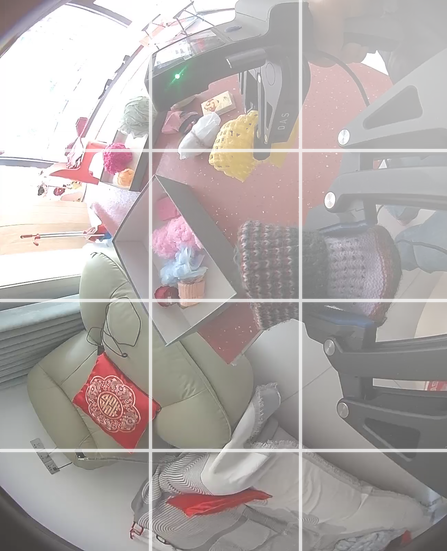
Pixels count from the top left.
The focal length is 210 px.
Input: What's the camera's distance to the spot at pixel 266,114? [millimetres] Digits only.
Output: 128
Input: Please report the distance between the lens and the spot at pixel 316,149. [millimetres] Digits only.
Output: 319
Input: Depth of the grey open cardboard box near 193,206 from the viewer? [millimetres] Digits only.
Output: 398
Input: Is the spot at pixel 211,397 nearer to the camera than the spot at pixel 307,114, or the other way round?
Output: spot at pixel 307,114
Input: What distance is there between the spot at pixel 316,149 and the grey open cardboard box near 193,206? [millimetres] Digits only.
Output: 261
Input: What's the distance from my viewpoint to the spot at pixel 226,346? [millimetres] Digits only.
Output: 448
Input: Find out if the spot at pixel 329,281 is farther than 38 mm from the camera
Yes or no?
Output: Yes.
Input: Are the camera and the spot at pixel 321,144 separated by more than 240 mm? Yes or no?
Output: Yes.
